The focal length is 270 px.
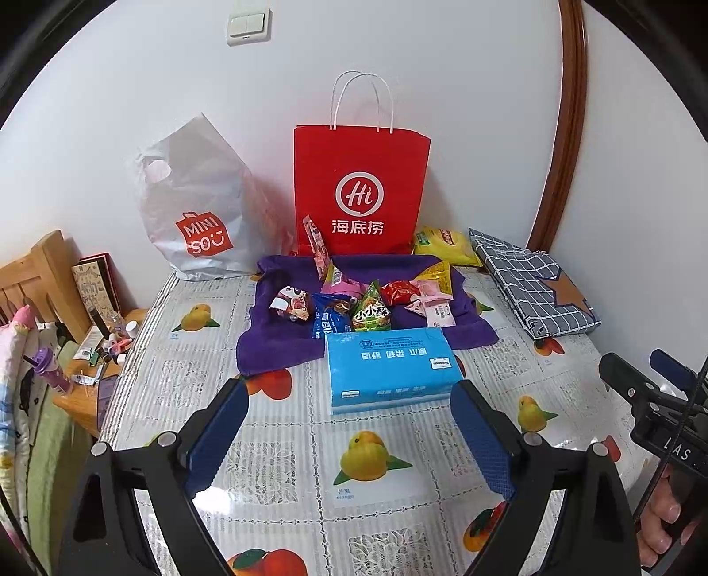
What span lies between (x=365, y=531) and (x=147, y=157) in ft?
1.773

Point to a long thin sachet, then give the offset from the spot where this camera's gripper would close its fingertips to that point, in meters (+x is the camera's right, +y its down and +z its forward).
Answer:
(317, 246), offset (-0.056, -0.140, 0.330)

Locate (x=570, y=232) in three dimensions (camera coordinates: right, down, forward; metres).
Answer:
(0.611, -0.209, 0.546)

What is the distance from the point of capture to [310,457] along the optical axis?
0.852 feet

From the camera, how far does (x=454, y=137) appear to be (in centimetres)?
49.3

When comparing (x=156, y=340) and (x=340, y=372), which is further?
(x=156, y=340)

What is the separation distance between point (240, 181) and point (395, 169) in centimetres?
25.6

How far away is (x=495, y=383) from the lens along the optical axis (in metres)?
0.346

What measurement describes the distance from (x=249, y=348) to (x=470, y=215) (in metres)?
0.604

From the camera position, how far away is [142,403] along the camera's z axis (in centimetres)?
27.5

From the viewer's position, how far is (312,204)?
449 millimetres

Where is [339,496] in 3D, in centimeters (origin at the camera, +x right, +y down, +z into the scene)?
(-1.0, 18.8, 22.6)

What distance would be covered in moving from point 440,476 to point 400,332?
0.180 metres

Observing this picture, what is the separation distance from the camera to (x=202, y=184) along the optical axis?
0.337 meters

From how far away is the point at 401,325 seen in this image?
422 millimetres

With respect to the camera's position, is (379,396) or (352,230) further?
(352,230)

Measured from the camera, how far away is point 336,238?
1.631 ft

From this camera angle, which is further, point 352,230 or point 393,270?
point 393,270
